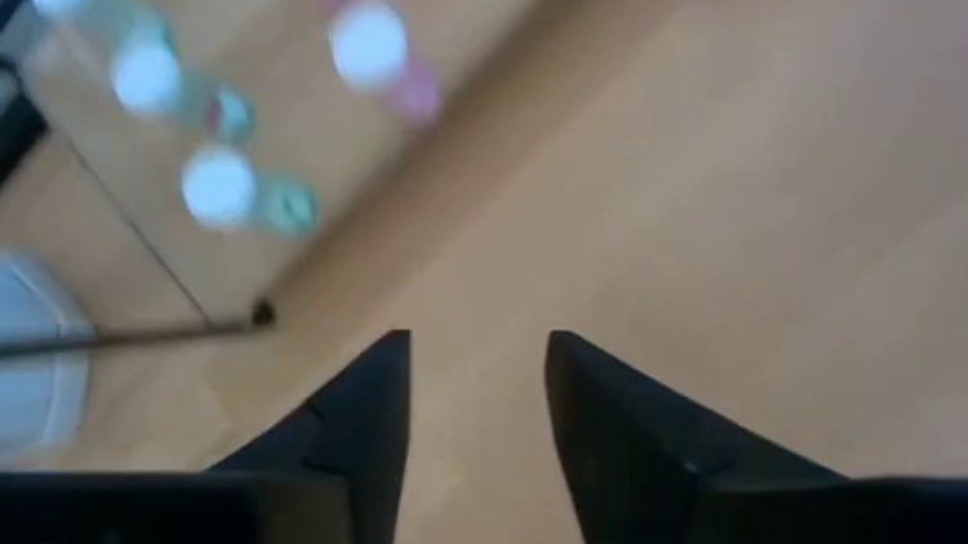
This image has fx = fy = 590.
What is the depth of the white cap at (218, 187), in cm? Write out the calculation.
Physical size ≈ 2.7 cm
Edge pixels: (182, 187), (257, 187)
Size in the image = 257 − 182 = 75 px
Depth = focal length × physical size / size in the image = 590 × 2.7 / 75 = 21.2 cm
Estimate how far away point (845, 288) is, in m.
0.250
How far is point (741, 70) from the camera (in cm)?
26.6
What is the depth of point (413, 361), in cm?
30.1
